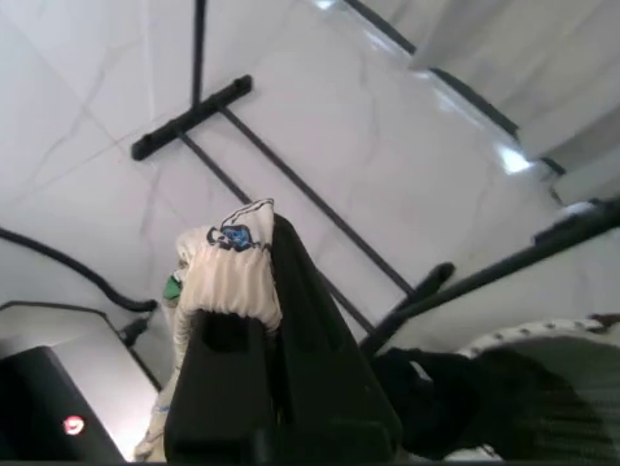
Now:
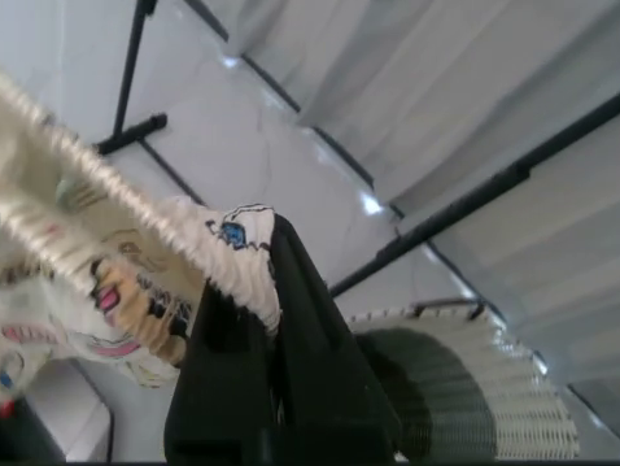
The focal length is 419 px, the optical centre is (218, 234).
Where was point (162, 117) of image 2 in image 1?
[247, 80]
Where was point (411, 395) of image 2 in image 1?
[581, 415]
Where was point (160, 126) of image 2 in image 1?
[244, 91]
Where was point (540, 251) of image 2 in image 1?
out of view
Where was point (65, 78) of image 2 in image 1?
[140, 50]
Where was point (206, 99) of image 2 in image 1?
[297, 52]
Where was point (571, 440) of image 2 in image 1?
out of view
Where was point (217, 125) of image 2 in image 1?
[311, 81]
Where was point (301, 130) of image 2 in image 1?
[417, 74]
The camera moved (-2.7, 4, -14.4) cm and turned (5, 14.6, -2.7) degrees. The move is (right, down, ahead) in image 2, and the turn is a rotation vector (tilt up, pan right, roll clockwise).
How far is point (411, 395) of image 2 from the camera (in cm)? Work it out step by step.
Match in image 1: (581, 415)
Lens distortion: too large to triangulate
Estimated depth ~ 102.5 cm
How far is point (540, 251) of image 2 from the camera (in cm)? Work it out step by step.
Match in image 1: out of view, so can't triangulate
Estimated depth ~ 124.0 cm
